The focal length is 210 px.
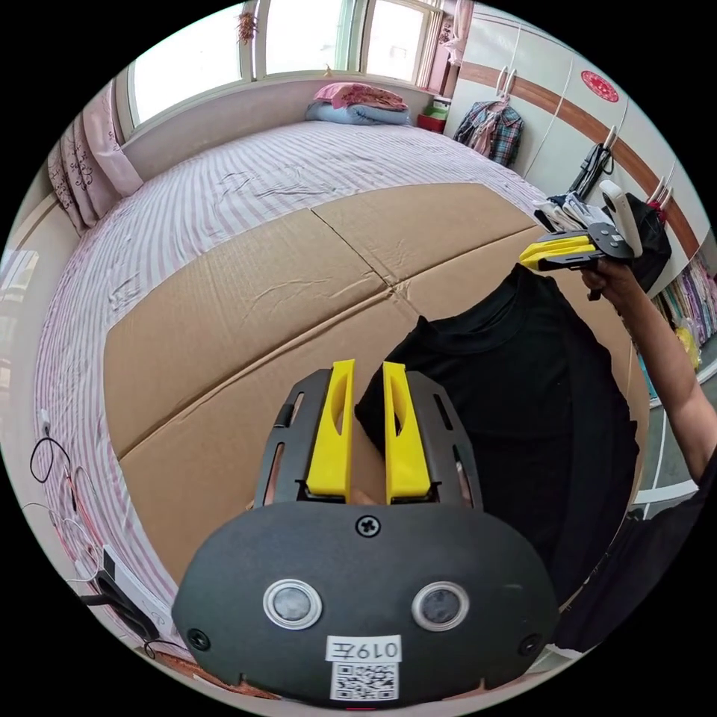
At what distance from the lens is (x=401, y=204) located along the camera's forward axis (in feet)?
1.253

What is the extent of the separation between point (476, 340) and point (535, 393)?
0.396ft

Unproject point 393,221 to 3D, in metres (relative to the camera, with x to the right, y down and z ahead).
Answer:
(0.061, -0.279, 0.353)

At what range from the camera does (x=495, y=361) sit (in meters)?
0.251

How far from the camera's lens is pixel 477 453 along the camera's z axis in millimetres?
207

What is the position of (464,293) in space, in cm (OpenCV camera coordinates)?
(16.2, -11.3, 30.0)

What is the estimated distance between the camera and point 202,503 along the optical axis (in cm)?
17.4

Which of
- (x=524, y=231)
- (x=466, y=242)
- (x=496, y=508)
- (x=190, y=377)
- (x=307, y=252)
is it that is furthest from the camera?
(x=524, y=231)

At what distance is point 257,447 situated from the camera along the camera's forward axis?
0.205 m

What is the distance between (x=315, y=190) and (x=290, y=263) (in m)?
0.343

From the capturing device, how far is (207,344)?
0.786 ft

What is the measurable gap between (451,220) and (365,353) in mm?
386

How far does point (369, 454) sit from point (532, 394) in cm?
24.0

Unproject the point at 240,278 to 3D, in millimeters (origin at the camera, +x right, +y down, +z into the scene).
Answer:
(-188, -134, 279)

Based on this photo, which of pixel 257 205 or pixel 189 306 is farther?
pixel 257 205

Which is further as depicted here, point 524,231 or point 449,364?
point 524,231

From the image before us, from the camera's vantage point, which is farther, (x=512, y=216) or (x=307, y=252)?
(x=512, y=216)

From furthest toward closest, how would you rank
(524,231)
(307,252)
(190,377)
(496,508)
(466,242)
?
(524,231), (466,242), (307,252), (190,377), (496,508)

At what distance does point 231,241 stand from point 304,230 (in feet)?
0.464

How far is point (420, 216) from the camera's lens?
37.0cm

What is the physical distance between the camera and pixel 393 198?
0.390 m

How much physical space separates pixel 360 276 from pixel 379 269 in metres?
0.036

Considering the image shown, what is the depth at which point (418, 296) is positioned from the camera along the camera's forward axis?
28.9cm
